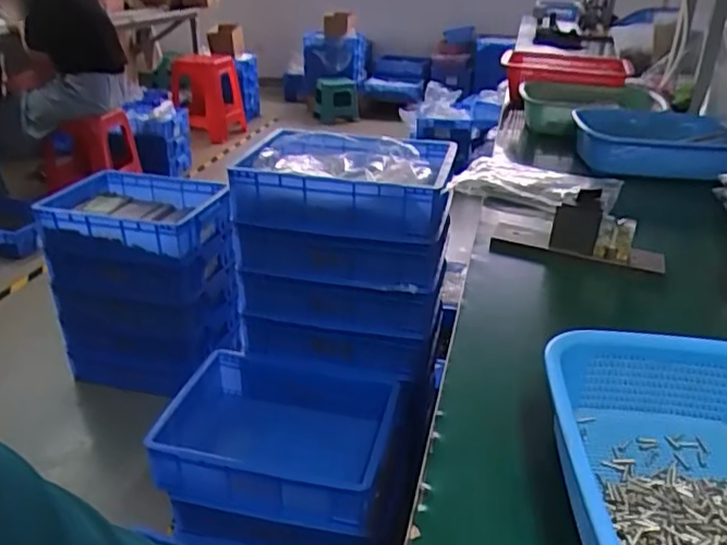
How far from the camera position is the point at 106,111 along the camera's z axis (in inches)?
100.19

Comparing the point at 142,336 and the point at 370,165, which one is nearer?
the point at 370,165

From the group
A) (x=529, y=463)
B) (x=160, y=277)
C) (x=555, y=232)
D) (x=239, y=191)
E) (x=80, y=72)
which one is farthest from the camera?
(x=80, y=72)

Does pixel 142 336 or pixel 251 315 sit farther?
pixel 142 336

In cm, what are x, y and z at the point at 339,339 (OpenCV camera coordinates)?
(-4.9, 13.8, 128.2)

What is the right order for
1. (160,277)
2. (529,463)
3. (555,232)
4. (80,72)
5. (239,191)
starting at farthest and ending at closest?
(80,72), (160,277), (239,191), (555,232), (529,463)

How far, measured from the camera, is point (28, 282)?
228.4 cm

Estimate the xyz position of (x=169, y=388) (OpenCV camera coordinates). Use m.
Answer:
(-0.535, 0.320, 1.717)

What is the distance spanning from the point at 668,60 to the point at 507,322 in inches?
48.13

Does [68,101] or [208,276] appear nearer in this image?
[208,276]

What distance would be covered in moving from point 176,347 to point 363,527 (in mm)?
732

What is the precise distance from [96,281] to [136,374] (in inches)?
11.49

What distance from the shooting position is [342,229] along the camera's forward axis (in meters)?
1.162

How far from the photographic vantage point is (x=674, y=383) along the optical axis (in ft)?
1.673

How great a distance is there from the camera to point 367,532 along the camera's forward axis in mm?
1058

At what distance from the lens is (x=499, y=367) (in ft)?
1.930

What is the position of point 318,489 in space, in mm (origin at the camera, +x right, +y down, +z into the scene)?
(-74, 361, 1034)

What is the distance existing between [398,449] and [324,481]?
29.6cm

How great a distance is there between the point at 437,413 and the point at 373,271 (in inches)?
26.97

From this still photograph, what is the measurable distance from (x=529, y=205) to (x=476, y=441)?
532 millimetres

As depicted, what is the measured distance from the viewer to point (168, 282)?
150.8 cm

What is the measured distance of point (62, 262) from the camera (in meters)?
1.537

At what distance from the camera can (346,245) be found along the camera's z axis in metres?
1.181
